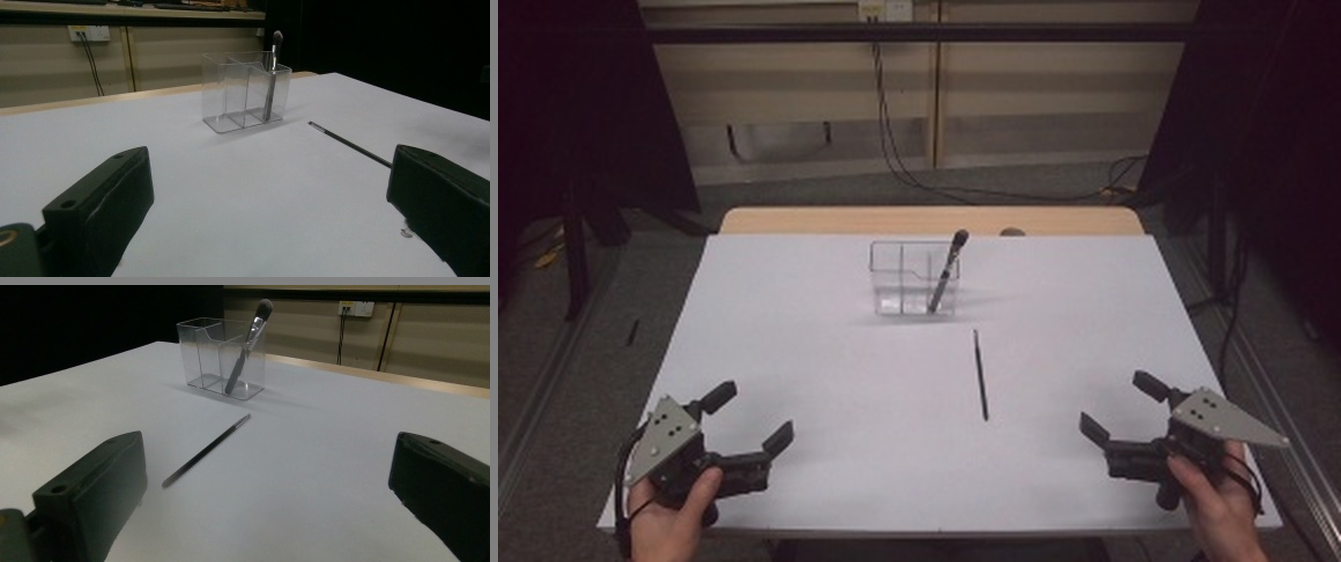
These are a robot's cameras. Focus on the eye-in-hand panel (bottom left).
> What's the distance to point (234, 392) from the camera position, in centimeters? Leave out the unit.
37.4
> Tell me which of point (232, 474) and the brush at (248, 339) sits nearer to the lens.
point (232, 474)
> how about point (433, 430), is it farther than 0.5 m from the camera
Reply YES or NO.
NO
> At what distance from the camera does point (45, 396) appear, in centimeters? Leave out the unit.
41.8
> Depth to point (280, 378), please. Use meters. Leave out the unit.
0.441
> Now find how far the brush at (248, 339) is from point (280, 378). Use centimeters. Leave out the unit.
11.1
